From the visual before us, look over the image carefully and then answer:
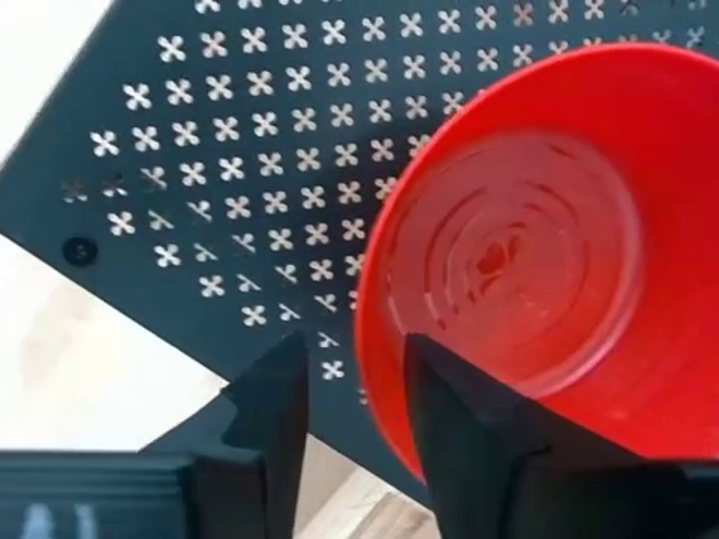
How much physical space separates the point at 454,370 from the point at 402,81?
92 mm

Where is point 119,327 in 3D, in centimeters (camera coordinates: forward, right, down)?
(28.8, -14.9, 3.6)

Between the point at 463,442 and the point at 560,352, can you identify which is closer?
the point at 463,442

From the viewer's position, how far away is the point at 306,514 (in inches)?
13.68

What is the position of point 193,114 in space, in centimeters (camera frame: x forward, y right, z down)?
(13.3, -4.7, -4.3)

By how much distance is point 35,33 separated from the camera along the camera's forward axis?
0.800 feet

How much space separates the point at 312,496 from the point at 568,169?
11.54 inches

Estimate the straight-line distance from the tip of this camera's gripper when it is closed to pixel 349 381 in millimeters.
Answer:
56

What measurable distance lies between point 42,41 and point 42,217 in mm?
177

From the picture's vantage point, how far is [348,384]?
0.535 feet

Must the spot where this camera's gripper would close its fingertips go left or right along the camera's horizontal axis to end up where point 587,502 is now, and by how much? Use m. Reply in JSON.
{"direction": "right", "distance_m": 0.021}

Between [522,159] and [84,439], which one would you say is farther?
[84,439]

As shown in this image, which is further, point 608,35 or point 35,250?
point 608,35

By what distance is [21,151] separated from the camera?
0.410ft

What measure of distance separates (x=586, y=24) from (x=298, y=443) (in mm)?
148

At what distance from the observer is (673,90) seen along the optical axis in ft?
0.387

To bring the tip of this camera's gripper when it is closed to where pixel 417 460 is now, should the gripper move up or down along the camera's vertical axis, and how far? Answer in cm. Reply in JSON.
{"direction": "down", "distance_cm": 2.7}

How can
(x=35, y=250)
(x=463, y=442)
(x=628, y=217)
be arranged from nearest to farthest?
1. (x=463, y=442)
2. (x=35, y=250)
3. (x=628, y=217)

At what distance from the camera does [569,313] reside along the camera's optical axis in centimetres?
15.7

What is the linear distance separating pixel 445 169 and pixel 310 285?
0.053 metres

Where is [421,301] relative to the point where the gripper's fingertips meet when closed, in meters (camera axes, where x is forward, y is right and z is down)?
(0.037, 0.017, -0.010)

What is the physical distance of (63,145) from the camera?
4.99 inches

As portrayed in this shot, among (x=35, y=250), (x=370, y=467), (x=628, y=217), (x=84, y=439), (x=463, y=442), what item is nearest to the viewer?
(x=463, y=442)

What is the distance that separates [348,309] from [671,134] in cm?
9.9

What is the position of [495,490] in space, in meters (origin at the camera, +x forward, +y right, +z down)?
(0.067, 0.018, 0.030)

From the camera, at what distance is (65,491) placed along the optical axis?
33 millimetres

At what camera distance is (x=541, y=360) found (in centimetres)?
15.7
